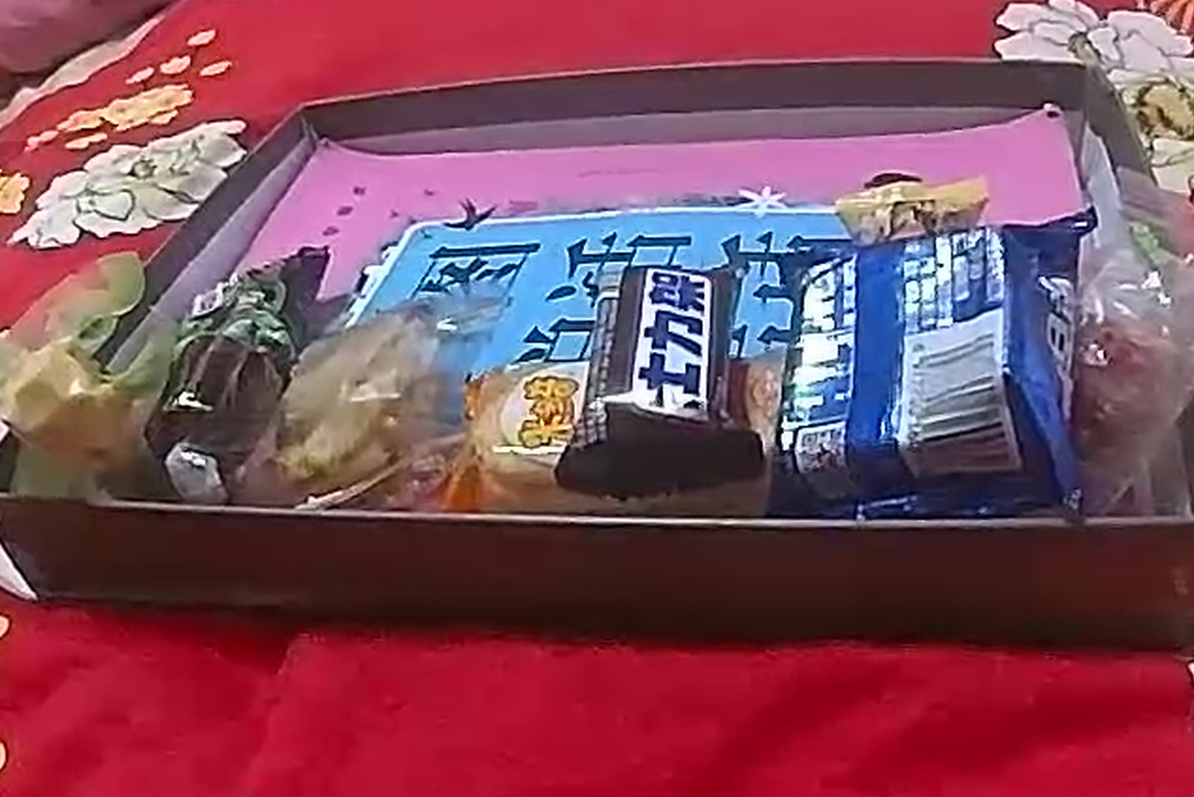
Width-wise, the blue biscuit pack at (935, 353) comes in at two inches.
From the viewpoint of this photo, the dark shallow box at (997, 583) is nine inches away.
